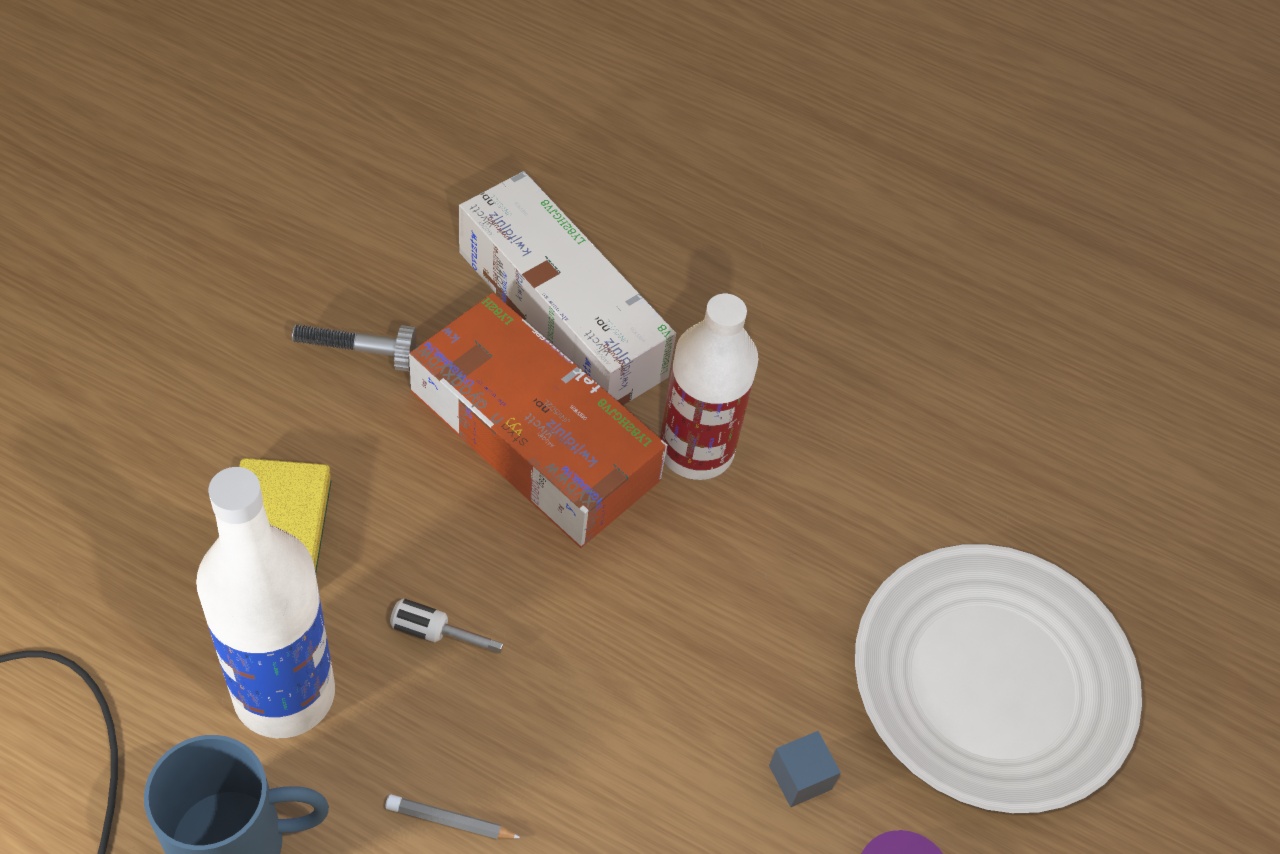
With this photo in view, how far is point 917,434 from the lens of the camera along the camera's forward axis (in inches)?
55.03

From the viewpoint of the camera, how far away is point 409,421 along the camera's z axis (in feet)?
4.466

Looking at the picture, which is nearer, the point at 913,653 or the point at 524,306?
the point at 913,653

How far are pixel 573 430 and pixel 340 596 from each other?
8.82 inches

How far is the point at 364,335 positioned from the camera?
137.2cm

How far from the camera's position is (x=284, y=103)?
1.539 m

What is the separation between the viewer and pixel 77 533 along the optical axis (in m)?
1.279

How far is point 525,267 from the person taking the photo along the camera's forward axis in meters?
1.374

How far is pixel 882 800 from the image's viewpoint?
121.8 centimetres

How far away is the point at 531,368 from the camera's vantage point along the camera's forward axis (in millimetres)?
1329

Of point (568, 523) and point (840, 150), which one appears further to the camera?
point (840, 150)

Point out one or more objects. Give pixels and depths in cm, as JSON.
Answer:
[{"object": "screwdriver", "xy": [434, 625], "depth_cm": 123.7}, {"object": "box", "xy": [537, 418], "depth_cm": 130.4}]

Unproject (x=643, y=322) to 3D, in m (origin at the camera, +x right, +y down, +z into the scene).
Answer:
(0.003, -0.087, 1.354)

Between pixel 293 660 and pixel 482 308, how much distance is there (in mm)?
375

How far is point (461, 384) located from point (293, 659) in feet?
0.984

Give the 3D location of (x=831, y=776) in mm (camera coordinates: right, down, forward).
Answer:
(140, 255, 1187)

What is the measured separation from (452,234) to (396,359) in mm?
164

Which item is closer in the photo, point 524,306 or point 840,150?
point 524,306
